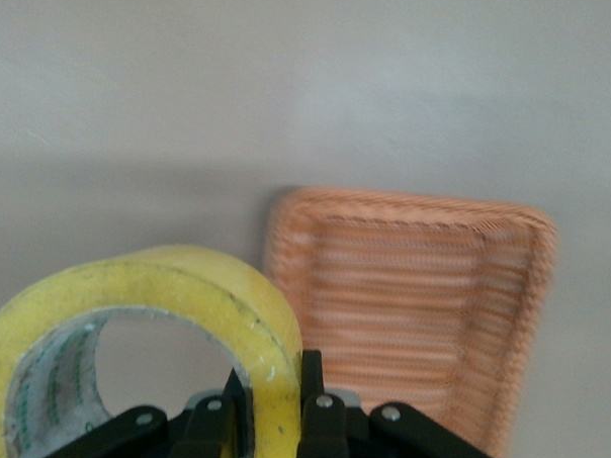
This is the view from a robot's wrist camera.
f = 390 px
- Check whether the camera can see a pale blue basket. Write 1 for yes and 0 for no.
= 0
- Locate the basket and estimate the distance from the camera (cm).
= [414, 288], 39 centimetres
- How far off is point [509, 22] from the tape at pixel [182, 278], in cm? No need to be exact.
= 37
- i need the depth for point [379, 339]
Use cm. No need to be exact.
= 40
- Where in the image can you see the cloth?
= can't see any cloth
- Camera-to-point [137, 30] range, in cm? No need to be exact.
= 34
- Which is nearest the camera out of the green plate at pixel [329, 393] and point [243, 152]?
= green plate not found
